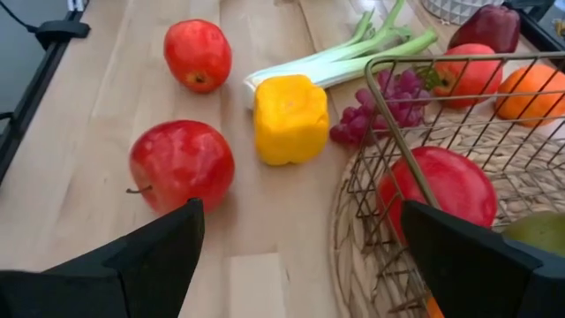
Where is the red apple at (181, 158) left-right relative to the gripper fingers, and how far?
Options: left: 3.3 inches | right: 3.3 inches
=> left: 3.3 inches
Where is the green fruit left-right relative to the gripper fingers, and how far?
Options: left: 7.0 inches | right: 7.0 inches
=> right: 7.0 inches
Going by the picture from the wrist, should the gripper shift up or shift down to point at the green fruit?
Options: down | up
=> down
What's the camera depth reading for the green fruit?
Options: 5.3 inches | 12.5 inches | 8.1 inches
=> 8.1 inches
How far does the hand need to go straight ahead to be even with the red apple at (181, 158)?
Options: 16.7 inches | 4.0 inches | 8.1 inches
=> 4.0 inches
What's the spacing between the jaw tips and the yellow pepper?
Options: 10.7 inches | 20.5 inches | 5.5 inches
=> 5.5 inches
